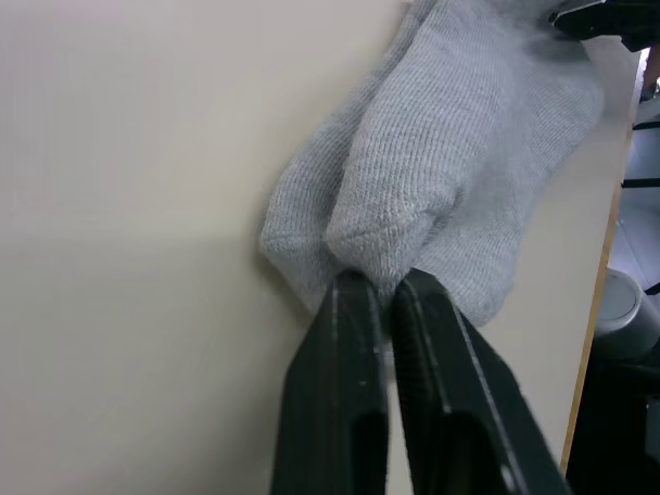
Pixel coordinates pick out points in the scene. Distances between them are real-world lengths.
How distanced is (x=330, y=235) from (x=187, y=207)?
3.6cm

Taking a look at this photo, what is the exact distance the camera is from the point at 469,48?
0.480 feet

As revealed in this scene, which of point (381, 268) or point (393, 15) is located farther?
point (393, 15)

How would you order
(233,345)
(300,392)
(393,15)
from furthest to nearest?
(393,15)
(233,345)
(300,392)

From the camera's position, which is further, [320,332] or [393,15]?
[393,15]

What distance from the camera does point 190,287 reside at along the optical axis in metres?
0.10

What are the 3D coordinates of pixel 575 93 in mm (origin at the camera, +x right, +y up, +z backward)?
(105, 66, -180)

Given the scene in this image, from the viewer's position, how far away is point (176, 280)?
0.318ft

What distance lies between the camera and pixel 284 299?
104 millimetres

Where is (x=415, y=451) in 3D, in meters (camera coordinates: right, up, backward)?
(0.013, -0.032, -0.067)

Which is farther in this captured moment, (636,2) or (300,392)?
(636,2)

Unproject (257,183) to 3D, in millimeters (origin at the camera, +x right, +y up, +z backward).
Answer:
(-19, 16, -110)

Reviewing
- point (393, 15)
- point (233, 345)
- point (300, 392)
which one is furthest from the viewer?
point (393, 15)

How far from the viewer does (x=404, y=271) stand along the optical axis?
85 millimetres

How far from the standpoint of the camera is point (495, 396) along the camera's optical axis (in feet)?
0.20

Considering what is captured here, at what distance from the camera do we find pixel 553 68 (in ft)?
0.60

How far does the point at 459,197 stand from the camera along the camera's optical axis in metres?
0.11

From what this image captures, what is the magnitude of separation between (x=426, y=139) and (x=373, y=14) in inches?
3.07

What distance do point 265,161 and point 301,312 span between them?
0.04m

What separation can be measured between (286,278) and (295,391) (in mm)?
41

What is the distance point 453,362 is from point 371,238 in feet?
0.10

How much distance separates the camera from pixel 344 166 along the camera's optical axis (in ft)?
0.35

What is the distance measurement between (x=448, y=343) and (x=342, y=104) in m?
0.08
